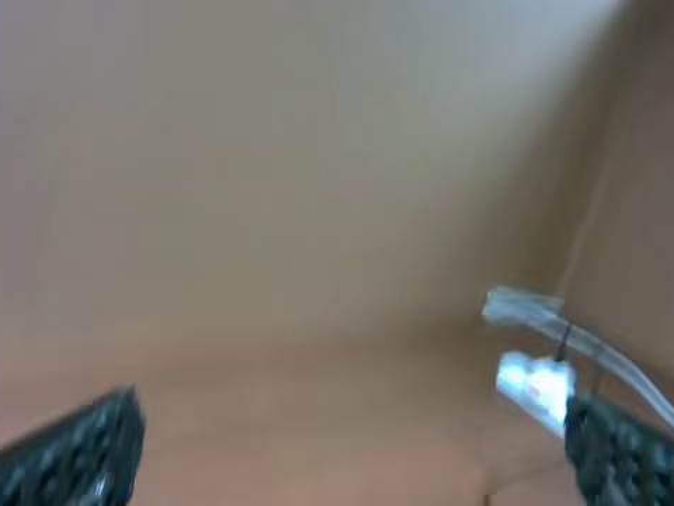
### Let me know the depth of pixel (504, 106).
81.8 cm

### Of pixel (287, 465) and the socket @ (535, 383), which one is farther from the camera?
The socket @ (535, 383)

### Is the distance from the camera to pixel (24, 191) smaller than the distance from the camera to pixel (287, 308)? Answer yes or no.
Yes

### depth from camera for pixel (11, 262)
54.4 cm

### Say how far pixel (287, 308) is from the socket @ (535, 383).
39.4 cm

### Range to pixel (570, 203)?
100.9 cm

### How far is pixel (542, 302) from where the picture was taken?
107.6 cm

